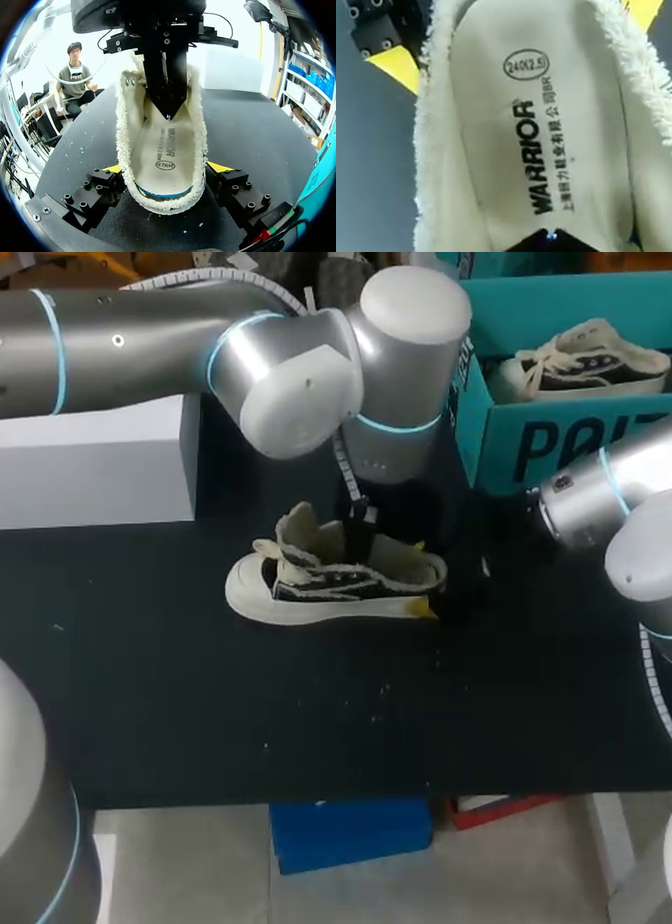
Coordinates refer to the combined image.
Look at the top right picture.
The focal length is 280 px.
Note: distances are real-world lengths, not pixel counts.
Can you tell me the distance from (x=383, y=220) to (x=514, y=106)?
0.391 feet

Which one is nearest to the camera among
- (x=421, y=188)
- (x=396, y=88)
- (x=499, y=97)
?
(x=421, y=188)

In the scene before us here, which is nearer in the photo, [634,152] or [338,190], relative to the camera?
[634,152]

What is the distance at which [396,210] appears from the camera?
0.507 ft

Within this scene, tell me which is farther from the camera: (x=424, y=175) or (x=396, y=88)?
(x=396, y=88)

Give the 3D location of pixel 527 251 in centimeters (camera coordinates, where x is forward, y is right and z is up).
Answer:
(9.0, 0.7, -4.4)

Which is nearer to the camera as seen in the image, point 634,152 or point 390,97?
point 634,152

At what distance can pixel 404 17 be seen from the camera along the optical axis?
95 millimetres

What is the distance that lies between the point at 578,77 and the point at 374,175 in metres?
0.130

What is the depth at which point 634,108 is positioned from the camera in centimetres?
8.7

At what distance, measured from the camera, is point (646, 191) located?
0.092m

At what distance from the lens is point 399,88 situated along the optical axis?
143 millimetres

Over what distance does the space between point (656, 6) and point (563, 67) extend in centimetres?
4.1

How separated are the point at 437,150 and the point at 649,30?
110 mm

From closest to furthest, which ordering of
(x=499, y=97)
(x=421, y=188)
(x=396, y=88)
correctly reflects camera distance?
(x=421, y=188) → (x=499, y=97) → (x=396, y=88)

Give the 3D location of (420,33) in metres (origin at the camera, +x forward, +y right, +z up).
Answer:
(0.102, -0.034, 0.036)

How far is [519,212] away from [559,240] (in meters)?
0.022

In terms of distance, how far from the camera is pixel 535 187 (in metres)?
0.108

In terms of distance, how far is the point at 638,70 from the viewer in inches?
2.73

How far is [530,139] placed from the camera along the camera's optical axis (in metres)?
0.104

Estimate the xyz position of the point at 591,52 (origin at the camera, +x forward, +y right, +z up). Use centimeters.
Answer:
(9.0, 3.0, 2.6)

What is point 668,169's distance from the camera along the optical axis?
0.242 ft

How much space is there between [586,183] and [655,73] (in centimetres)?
5.3
